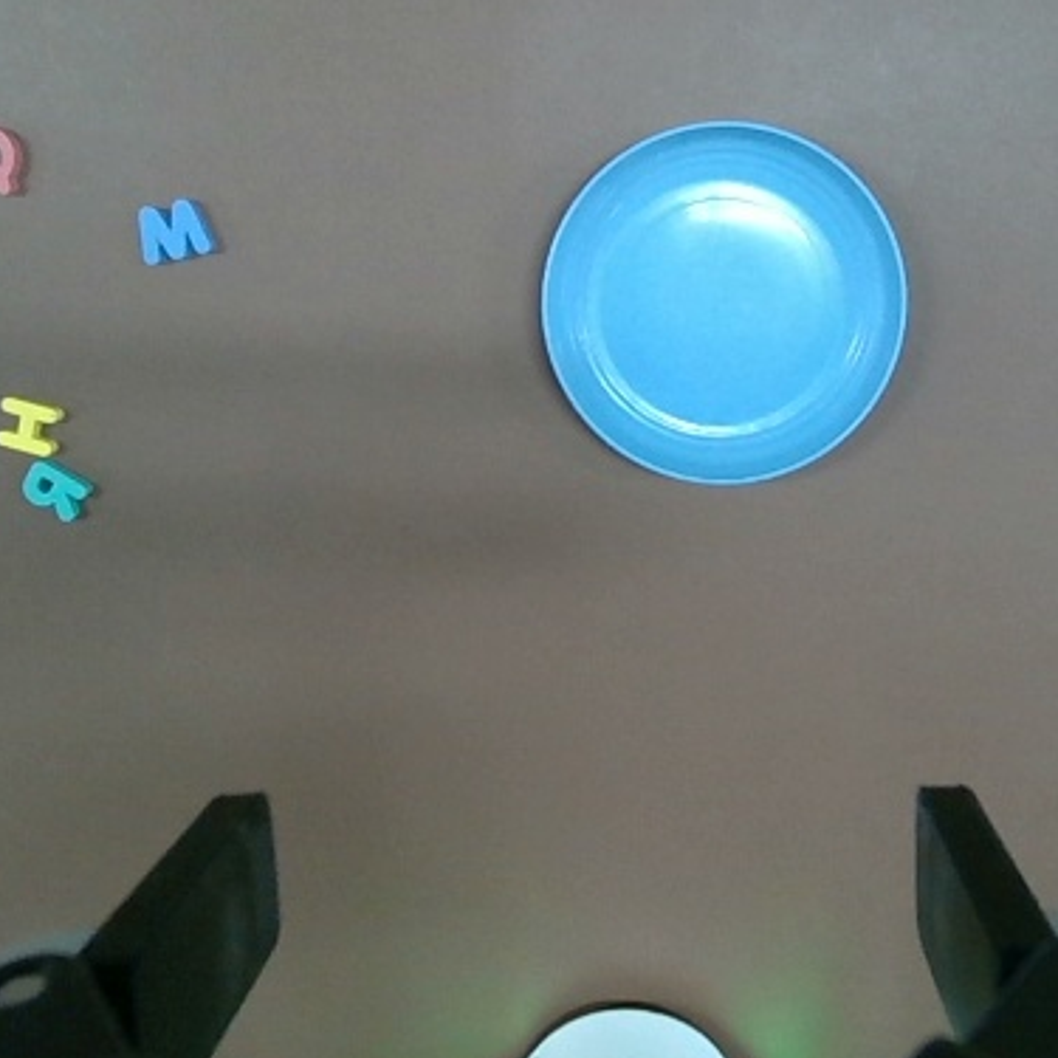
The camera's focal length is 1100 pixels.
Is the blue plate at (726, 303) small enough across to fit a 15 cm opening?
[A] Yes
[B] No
B
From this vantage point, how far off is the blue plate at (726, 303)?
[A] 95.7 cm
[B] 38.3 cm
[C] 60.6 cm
C
